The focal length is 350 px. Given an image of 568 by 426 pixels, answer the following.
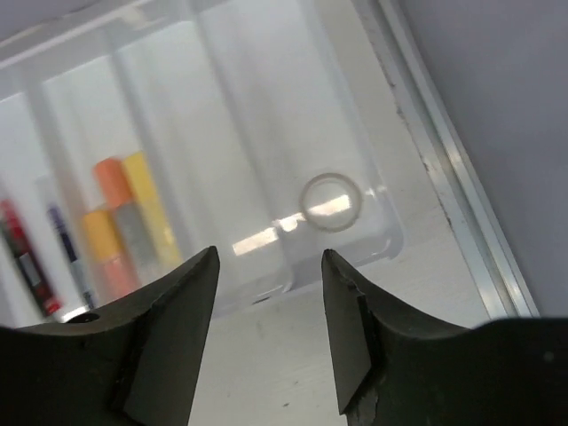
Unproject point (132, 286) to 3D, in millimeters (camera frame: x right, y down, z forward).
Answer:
(-133, 60, 303)

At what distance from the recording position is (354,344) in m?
0.082

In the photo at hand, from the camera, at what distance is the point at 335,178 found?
0.304 metres

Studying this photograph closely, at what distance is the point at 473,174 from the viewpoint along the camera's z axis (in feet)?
1.063

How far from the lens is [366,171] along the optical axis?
11.97 inches

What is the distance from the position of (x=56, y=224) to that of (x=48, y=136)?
0.085 meters

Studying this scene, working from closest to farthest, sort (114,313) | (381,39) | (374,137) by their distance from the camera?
(114,313) → (374,137) → (381,39)

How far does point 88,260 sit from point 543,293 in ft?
1.332

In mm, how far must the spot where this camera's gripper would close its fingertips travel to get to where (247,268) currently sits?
164

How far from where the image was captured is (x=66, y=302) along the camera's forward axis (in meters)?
0.319

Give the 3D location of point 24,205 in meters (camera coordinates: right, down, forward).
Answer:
(-0.246, -0.012, 0.325)

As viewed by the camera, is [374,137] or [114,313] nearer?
[114,313]

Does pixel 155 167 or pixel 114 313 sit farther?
pixel 155 167

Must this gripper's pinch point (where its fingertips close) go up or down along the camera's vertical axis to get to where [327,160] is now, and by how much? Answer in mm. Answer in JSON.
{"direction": "up", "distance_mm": 68}

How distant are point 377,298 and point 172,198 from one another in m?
0.252

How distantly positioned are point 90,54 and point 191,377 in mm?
325

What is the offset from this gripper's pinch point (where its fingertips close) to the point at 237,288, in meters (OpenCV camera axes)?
(-0.035, 0.046, 0.159)

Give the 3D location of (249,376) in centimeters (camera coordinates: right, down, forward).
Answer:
(-3.1, 14.2, 31.0)

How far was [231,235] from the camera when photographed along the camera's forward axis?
310 mm

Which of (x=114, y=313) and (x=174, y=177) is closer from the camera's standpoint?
(x=114, y=313)

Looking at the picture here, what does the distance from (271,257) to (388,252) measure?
0.102 metres

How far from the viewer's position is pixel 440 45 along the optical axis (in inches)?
12.03

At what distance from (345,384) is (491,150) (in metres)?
0.279

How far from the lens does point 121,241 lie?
30.5 cm

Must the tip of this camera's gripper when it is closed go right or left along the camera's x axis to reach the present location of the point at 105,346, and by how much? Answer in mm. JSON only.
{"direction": "left", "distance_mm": 22}

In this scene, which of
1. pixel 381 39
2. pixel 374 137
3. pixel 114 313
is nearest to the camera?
pixel 114 313

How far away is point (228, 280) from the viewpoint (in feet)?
1.014
